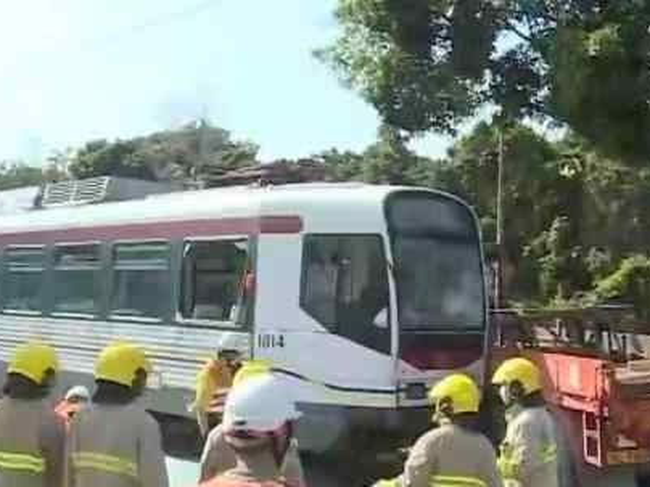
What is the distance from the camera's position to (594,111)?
38.6 feet

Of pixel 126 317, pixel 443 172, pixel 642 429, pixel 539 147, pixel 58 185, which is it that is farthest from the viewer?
pixel 443 172

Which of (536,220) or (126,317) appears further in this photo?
(536,220)

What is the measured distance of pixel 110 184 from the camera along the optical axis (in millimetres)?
17609

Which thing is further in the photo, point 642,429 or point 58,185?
point 58,185

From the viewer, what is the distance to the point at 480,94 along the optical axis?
14109 millimetres

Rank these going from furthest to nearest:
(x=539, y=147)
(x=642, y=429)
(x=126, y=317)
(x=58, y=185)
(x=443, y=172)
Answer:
(x=443, y=172)
(x=539, y=147)
(x=58, y=185)
(x=126, y=317)
(x=642, y=429)

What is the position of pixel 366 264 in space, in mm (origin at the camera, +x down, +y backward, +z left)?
(202, -12844, -397)

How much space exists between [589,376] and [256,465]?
7.78m

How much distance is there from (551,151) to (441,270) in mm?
19494

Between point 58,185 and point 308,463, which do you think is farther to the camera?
point 58,185

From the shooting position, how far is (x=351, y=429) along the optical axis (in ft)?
41.3

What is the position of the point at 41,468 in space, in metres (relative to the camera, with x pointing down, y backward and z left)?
(1.14, -6.71, 1.44)

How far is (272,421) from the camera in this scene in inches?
134

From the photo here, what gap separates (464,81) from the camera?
46.3 ft

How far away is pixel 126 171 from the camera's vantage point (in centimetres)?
6413

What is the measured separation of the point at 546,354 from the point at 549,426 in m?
3.64

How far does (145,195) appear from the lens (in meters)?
18.1

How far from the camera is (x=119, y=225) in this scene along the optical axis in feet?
50.6

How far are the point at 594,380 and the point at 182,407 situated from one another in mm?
5158

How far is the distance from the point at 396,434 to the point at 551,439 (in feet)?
15.8

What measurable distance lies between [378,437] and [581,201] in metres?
22.2

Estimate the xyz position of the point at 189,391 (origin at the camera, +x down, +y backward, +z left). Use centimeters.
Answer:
(157, -1406, 144)
